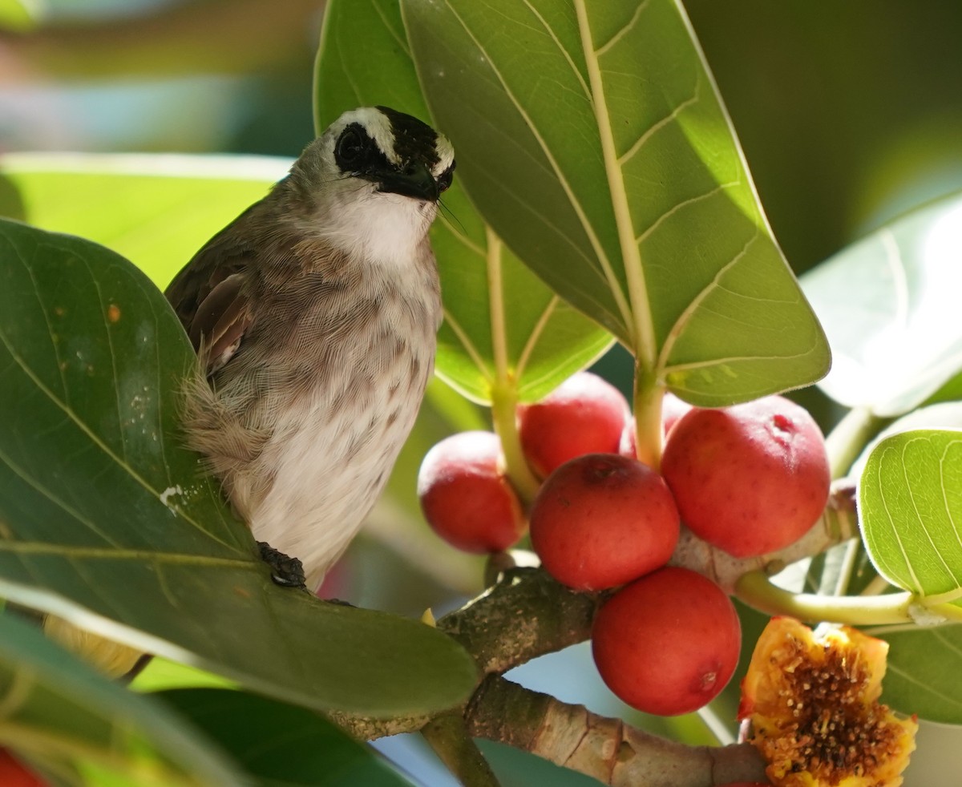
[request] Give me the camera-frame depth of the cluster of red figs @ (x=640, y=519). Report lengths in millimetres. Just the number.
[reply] 316
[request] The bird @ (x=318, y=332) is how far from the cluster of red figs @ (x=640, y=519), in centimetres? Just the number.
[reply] 11.1
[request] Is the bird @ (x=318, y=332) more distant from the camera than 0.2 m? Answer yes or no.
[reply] Yes
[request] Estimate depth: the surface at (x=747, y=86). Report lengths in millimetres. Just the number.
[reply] 556
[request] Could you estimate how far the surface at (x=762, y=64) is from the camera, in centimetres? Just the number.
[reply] 55.8
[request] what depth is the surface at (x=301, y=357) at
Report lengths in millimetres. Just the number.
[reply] 392
